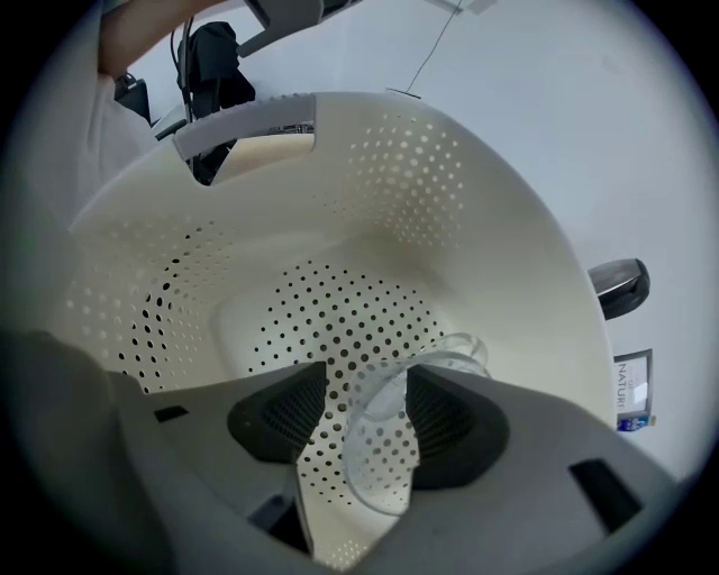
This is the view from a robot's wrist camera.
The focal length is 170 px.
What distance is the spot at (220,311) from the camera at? roughly 17.3 cm
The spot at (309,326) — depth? roughly 18.6 cm
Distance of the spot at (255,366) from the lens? roughly 16.6 cm
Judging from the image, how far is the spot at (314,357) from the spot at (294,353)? roughly 2.2 cm
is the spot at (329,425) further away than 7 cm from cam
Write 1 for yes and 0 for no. 1
